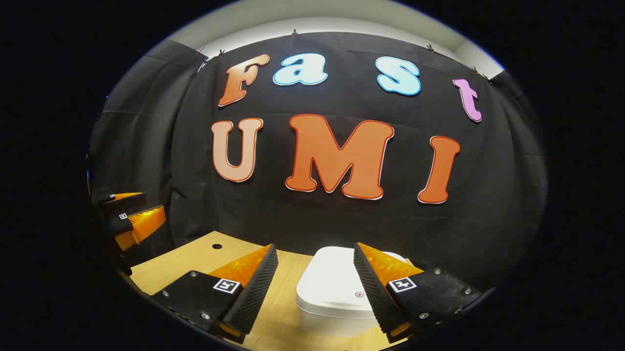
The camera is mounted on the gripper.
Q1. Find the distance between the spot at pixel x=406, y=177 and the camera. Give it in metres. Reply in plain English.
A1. From the viewpoint of this photo, the spot at pixel x=406, y=177 is 0.444m away.

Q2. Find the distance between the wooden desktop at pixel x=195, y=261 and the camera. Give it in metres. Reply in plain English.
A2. From the viewpoint of this photo, the wooden desktop at pixel x=195, y=261 is 0.488m away.

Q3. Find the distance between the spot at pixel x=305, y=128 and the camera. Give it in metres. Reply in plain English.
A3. From the viewpoint of this photo, the spot at pixel x=305, y=128 is 0.492m away.

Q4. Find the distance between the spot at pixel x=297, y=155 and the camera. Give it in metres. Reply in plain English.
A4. From the viewpoint of this photo, the spot at pixel x=297, y=155 is 0.517m away.

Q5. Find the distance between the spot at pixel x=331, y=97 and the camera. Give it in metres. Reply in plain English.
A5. From the viewpoint of this photo, the spot at pixel x=331, y=97 is 0.466m away.

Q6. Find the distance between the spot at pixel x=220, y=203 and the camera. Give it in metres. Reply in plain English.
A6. From the viewpoint of this photo, the spot at pixel x=220, y=203 is 0.621m away.

